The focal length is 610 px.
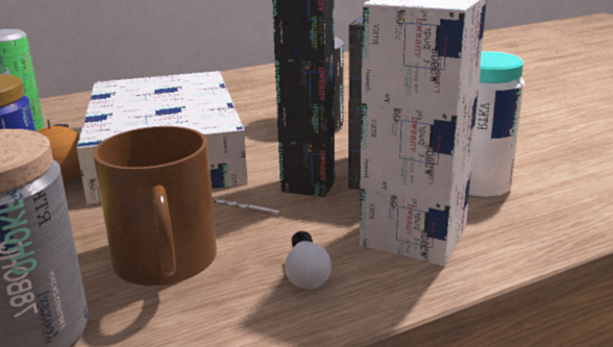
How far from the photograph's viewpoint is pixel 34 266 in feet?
1.19

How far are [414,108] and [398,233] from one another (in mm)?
107

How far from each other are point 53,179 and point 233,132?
0.806 feet

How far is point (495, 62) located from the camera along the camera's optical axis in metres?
0.54

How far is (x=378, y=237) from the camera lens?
500mm

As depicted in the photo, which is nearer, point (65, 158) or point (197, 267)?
point (197, 267)

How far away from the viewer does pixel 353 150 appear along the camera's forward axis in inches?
23.14

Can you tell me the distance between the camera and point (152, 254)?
1.494ft

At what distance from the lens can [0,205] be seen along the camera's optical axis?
33.8 cm

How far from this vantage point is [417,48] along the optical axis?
422 mm

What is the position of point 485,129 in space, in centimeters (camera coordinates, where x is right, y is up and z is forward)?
(16.0, 3.9, 54.7)

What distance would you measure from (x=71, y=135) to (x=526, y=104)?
22.71 inches

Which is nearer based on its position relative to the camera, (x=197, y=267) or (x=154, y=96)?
(x=197, y=267)

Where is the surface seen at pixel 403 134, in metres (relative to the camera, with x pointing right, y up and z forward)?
(0.072, 0.029, 0.453)

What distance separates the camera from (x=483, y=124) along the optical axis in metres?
0.55

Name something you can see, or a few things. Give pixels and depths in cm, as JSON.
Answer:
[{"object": "mug", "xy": [156, 184], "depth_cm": 43.2}, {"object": "jar", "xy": [4, 246], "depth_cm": 34.7}, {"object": "bulb", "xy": [307, 262], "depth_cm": 44.1}]

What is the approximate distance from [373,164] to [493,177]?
152 millimetres

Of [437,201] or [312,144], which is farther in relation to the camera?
[312,144]
